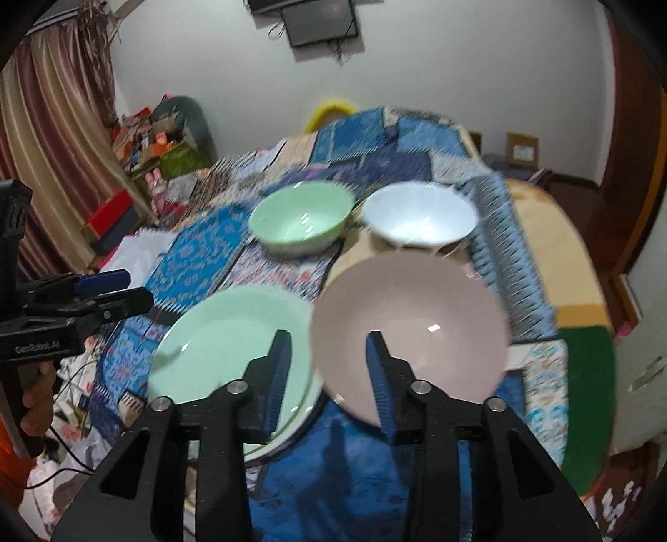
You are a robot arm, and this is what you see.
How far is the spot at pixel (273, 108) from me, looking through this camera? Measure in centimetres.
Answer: About 138.9 cm
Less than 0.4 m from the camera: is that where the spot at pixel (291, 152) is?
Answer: No
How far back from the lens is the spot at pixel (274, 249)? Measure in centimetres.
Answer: About 32.3 cm
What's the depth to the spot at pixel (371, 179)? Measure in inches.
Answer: About 19.5 in
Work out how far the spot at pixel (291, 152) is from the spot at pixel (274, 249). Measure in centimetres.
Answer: About 64.0 cm
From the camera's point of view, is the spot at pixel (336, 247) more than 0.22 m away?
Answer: Yes
